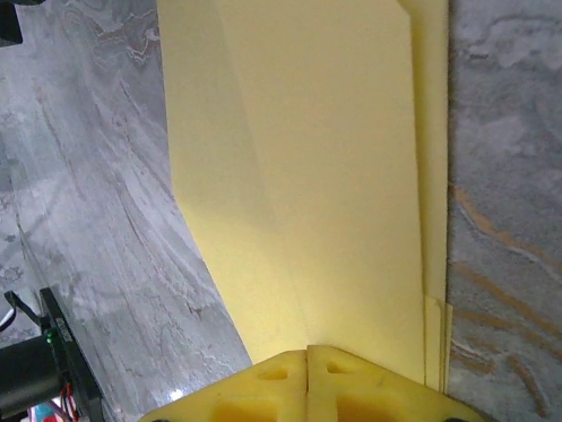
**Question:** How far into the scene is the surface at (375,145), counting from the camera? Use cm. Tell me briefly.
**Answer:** Somewhere near 7.0 cm.

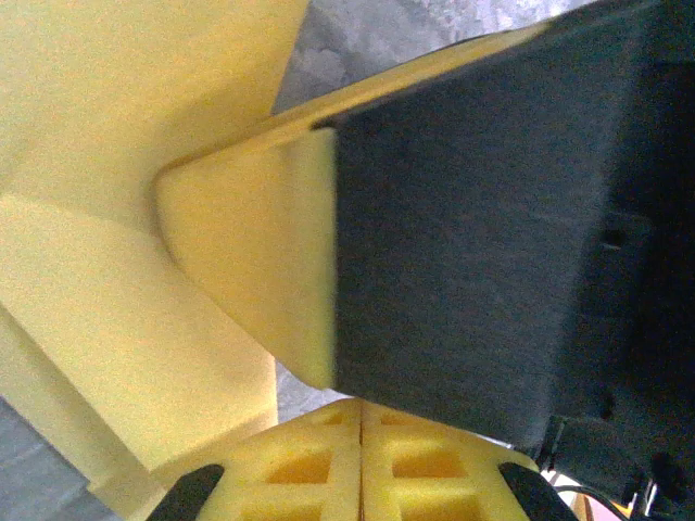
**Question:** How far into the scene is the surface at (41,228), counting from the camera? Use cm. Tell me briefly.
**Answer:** Somewhere near 6.2 cm.

